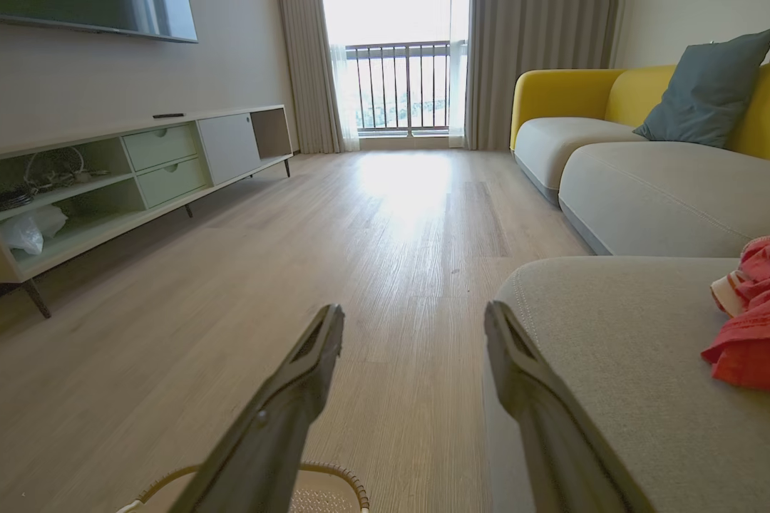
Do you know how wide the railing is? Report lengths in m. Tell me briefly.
Close to 0.92 meters.

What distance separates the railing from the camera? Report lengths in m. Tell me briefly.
Somewhere near 3.51 meters.

